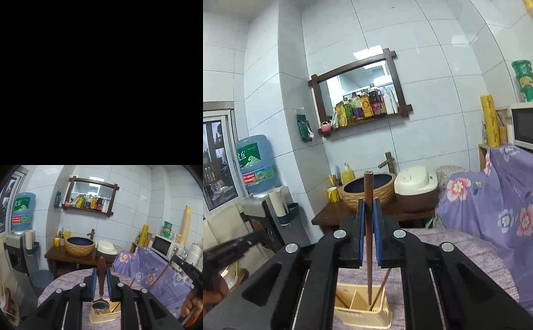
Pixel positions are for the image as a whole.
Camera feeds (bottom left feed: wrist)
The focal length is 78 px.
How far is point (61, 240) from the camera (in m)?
0.982
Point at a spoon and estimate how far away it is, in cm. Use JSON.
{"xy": [101, 279], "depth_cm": 12.0}
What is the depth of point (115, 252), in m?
0.823
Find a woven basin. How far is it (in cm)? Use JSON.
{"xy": [79, 246], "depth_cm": 77.1}
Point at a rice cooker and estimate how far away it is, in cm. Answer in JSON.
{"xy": [105, 249], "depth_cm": 78.1}
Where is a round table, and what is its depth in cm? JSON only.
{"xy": [60, 287], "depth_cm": 41.9}
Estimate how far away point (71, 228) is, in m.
1.088
